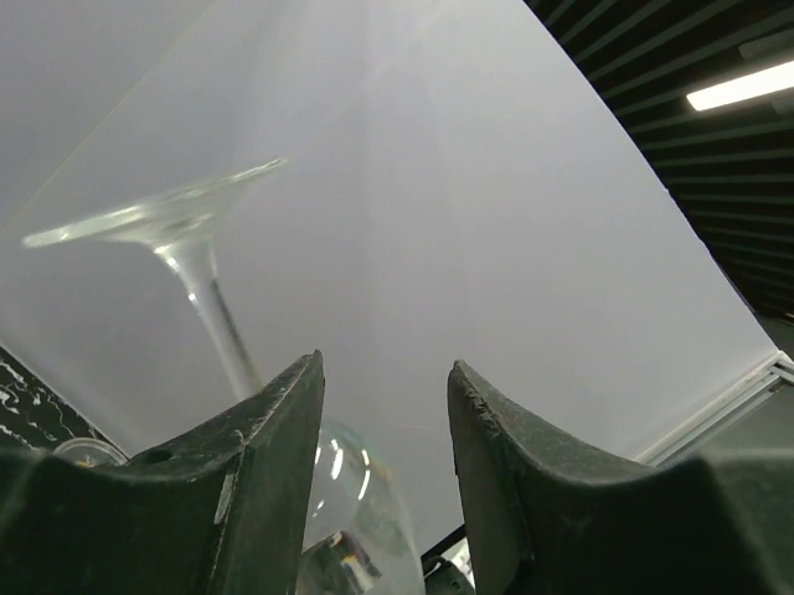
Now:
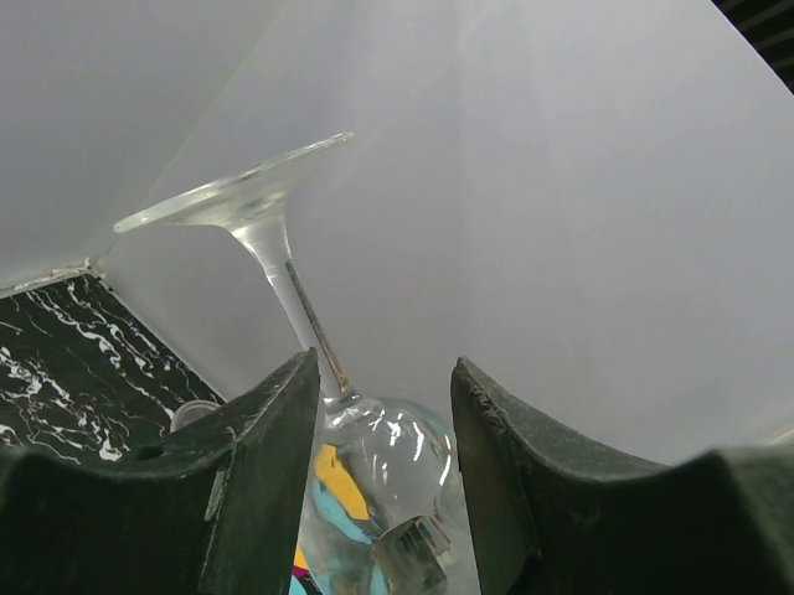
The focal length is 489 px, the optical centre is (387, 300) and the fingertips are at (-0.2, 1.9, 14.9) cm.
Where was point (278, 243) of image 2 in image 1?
[204, 262]
